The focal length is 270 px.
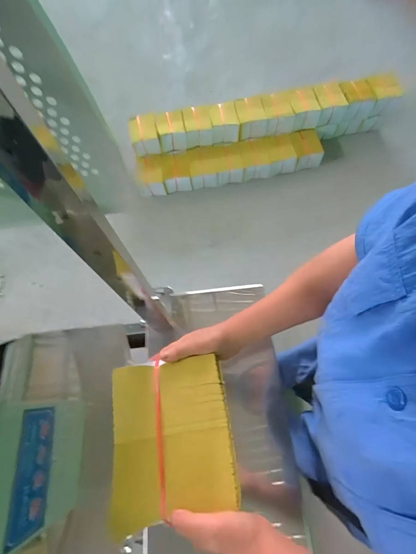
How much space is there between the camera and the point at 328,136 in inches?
65.38

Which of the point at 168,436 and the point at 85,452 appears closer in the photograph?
the point at 168,436

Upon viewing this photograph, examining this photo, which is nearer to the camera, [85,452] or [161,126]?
[85,452]

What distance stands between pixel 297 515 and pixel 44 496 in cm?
52.8

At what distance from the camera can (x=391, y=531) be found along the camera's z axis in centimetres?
18.3

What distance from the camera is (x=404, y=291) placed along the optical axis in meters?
0.219

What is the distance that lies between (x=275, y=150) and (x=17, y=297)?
163.1 cm

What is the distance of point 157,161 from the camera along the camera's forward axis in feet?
5.266

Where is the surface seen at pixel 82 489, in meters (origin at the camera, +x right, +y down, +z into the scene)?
(-0.325, 0.551, 0.693)

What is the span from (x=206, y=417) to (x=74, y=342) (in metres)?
0.601

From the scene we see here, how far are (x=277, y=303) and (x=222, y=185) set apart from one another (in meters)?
1.349

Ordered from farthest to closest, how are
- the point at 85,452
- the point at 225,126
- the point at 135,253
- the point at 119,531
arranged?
the point at 225,126 → the point at 135,253 → the point at 85,452 → the point at 119,531

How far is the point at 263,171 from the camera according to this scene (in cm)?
156.0

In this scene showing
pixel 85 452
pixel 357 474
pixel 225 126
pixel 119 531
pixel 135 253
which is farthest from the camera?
pixel 225 126

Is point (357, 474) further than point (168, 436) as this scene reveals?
No

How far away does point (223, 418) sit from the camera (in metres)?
0.373

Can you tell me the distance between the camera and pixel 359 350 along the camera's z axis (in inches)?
9.55

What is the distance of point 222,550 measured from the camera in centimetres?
30.4

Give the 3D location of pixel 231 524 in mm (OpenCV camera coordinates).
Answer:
(28, 294, 317)

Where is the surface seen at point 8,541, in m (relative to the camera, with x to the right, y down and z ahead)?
(-0.366, 0.487, 0.492)

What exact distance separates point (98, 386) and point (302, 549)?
68.3cm

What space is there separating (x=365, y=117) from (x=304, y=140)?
44.9 cm

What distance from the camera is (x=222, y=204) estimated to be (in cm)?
164.1
